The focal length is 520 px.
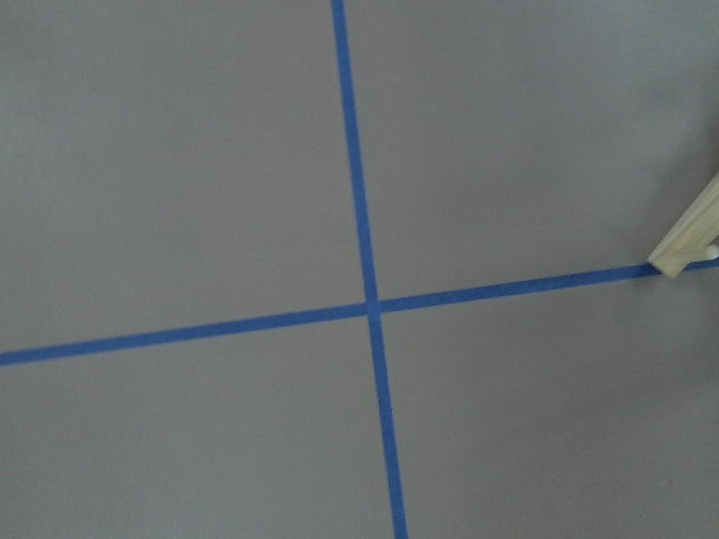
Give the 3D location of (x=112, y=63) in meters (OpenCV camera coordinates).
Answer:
(-0.218, -0.185, 0.461)

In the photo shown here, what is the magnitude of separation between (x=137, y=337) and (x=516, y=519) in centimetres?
35.0

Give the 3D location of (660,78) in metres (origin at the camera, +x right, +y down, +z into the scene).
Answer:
(0.253, -0.163, 0.437)

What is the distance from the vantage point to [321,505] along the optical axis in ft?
1.412

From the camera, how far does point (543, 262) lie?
0.438 m

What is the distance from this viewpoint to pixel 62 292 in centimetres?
44.6

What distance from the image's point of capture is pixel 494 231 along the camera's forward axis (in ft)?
1.445

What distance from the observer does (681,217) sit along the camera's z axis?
0.426m

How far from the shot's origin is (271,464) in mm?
433

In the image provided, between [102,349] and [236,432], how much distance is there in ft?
0.439

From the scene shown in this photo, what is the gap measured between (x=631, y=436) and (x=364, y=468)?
0.222 metres

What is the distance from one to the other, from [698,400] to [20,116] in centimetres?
63.0

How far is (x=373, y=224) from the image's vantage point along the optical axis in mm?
443

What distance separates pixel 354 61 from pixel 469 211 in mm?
163

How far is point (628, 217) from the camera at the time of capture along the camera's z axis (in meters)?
0.436

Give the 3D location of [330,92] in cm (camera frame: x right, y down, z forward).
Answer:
(-2.5, -15.5, 45.1)

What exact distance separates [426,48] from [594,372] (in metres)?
0.307

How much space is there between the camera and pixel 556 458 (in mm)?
429
